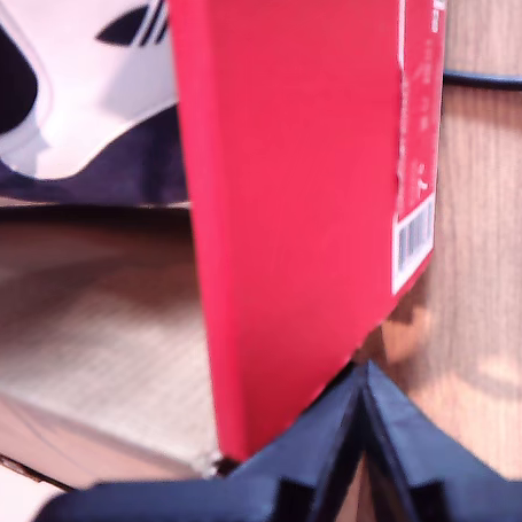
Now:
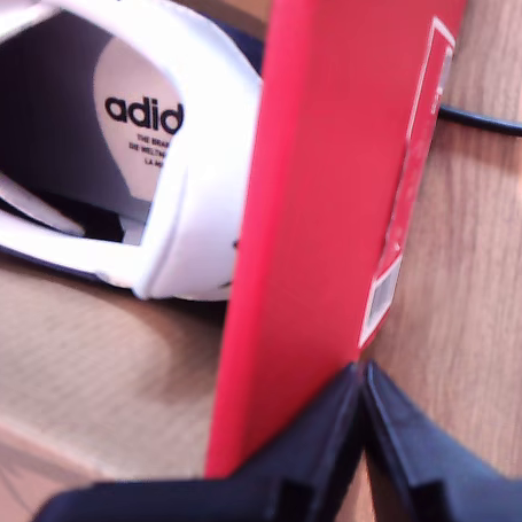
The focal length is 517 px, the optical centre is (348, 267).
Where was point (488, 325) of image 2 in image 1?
[479, 309]
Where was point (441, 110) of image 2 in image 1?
hidden
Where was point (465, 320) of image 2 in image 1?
[457, 306]
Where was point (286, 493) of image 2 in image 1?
on the gripper
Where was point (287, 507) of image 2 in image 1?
on the gripper
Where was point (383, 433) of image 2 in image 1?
on the gripper
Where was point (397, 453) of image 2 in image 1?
on the gripper
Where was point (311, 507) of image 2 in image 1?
on the gripper
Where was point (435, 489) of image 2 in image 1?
on the gripper
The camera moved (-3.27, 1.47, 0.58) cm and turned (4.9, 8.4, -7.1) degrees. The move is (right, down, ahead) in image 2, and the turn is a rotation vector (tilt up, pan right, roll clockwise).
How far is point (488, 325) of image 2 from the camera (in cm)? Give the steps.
In image 1: (479, 309)
Lens distortion: small
Corrected for the turn = (479, 309) rotated by (-4.9, -8.4, 7.1) degrees = (393, 363)
Parallax in x = 393 − 488 = -95 px
Pixels from centre = 393 − 348 = 45 px
Depth = (focal length × move right − pixels from centre × move ahead) / parallax = (517 × (-3.27) − 45 × 0.58) / (-95) = (-1690.59 − 26.1) / (-95) = -1716.69 / (-95) = 18.1 cm
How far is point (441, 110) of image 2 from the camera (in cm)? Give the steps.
In image 1: hidden, so can't triangulate
Estimated depth ≈ 17.3 cm
